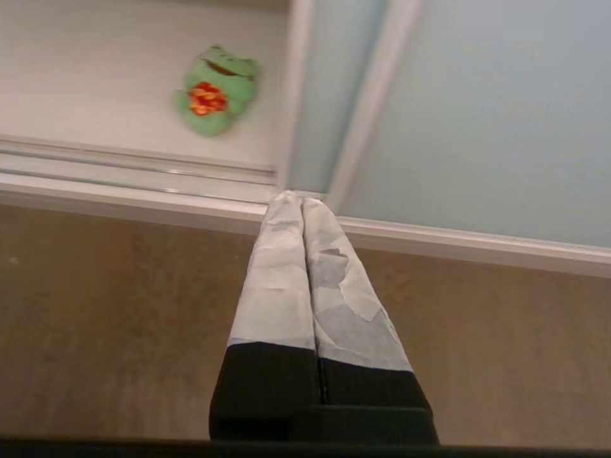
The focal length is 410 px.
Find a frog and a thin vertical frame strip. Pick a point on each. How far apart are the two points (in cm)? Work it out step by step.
Frog: pixel (217, 94), depth ≈ 73.3 cm
Thin vertical frame strip: pixel (375, 94), depth ≈ 44.9 cm
Gap in the image plane ≈ 22.4 cm
Depth gap = 73.3 − 44.9 = 28.4 cm
Total distance = √(gap in the image plane² + depth gap²) = √(22.4² + 28.4²) = 36.2 cm
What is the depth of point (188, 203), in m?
0.725
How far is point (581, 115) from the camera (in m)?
0.455
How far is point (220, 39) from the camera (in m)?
0.881
